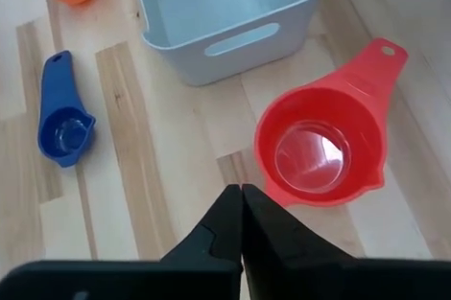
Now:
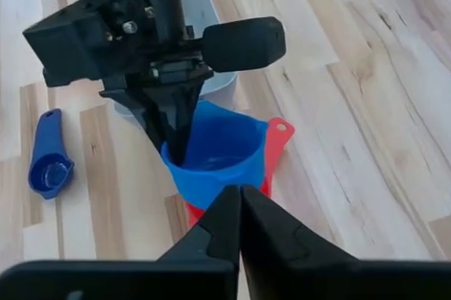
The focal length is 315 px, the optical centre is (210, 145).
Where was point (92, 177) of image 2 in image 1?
[120, 136]
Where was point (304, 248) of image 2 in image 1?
on the gripper
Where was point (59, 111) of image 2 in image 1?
[68, 54]
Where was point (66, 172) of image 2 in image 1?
[86, 131]
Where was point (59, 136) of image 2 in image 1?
[73, 85]
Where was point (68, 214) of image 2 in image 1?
[94, 184]
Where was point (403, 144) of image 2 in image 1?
out of view
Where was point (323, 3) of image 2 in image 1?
out of view
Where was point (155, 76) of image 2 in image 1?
out of view
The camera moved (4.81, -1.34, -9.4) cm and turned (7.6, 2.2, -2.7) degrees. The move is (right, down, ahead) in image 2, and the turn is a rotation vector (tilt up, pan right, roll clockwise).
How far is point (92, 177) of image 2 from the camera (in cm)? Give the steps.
Same point in image 1: (120, 136)
Lens distortion: small
With the camera's turn undone = (120, 136) rotated by (-7.6, -2.2, 2.7) degrees = (106, 173)
Shift in x = 106 - 92 = 14 px
Pixels from centre = 106 - 210 = -104 px
Depth = (focal length * move right - pixels from centre * move ahead) / shift = (315 * 4.81 - (-104) * (-9.4)) / 14 = (1515.15 - 977.6) / 14 = 537.55 / 14 = 38.4 cm
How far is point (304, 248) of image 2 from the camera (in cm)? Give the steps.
Same point in image 1: it moves with the camera, so can't triangulate
Depth ≈ 6.4 cm
